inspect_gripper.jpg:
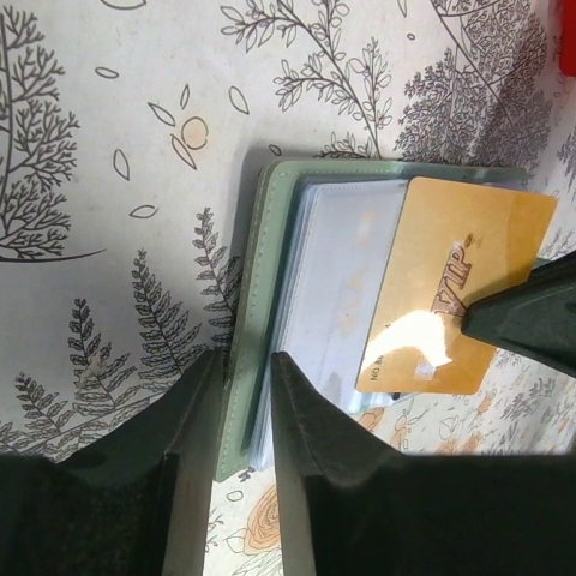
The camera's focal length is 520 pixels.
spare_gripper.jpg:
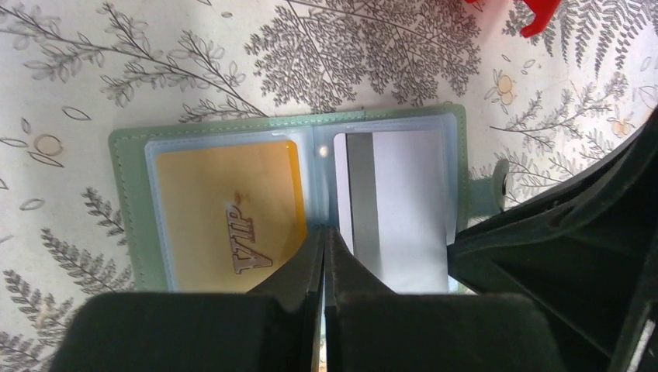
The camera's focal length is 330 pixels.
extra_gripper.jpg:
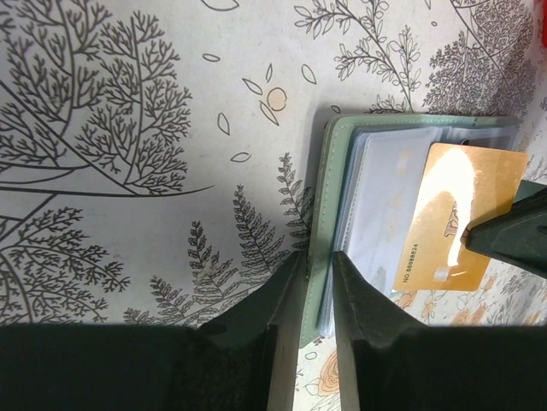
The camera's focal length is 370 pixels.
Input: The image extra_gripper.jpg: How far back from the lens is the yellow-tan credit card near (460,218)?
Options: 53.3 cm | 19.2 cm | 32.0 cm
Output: 19.2 cm
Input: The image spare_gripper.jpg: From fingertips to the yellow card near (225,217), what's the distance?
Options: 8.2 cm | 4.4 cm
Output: 4.4 cm
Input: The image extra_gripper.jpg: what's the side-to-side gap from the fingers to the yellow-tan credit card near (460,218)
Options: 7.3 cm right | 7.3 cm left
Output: 7.3 cm right
